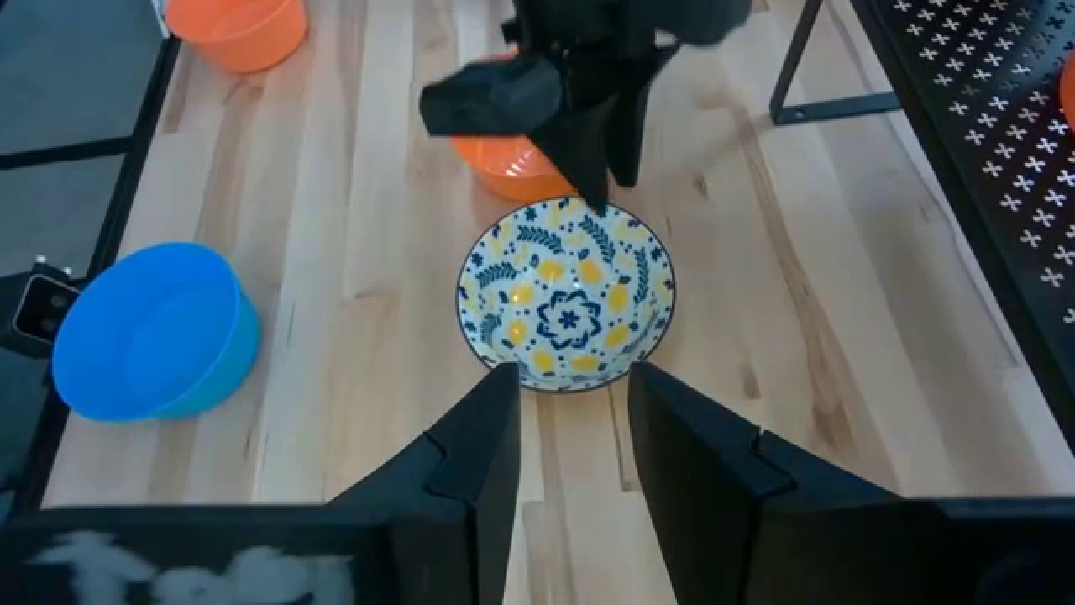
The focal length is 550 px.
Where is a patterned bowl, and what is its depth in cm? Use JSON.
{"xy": [565, 294], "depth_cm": 34.9}
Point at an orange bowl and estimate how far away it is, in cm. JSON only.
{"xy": [516, 177], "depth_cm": 35.4}
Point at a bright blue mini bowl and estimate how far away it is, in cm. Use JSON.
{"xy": [155, 352], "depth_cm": 37.3}
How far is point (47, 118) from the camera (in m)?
1.756
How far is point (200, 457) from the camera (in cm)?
34.3
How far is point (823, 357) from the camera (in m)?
0.324
